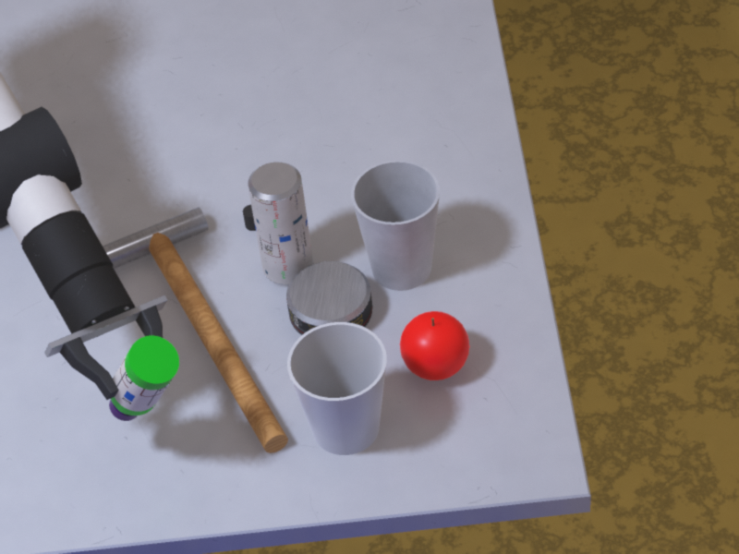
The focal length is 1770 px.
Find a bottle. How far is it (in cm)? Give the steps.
Location: (143, 377)
Edge pixels: (120, 366), (163, 392)
Size in the image = sqrt((163 - 120)^2 + (392 - 366)^2) = 50 px
True size: about 4.4 cm
Depth = focal length * true size / size in the image = 1770 * 4.4 / 50 = 155.8 cm
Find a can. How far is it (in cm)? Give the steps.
Location: (329, 296)
Edge pixels: (286, 301), (371, 291)
Size in the image = sqrt((371 - 286)^2 + (301 - 291)^2) = 86 px
True size: about 8.5 cm
Depth = focal length * true size / size in the image = 1770 * 8.5 / 86 = 174.9 cm
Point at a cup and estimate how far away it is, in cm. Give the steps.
Location: (340, 374)
Edge pixels: (327, 450), (341, 322)
Size in the image = sqrt((341 - 327)^2 + (450 - 322)^2) = 129 px
True size: about 12.5 cm
Depth = focal length * true size / size in the image = 1770 * 12.5 / 129 = 171.5 cm
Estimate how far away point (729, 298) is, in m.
2.763
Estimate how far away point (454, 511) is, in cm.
163.0
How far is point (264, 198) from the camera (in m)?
1.724
